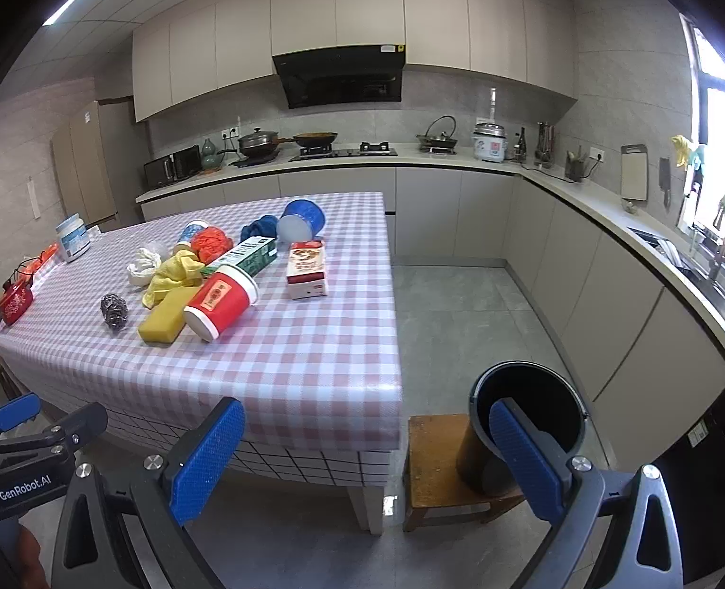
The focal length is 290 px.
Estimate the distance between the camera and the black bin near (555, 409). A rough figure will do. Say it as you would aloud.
Four hundred sixty-one millimetres.

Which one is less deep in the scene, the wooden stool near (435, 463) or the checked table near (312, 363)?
The checked table.

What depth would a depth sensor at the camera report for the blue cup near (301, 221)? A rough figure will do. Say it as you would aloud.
Four hundred fifty-nine millimetres.

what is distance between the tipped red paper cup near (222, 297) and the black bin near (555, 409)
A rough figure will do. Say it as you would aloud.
Six hundred nineteen millimetres.

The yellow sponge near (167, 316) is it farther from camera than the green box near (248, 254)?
Nope.

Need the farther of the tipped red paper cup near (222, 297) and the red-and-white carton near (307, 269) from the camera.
The red-and-white carton.

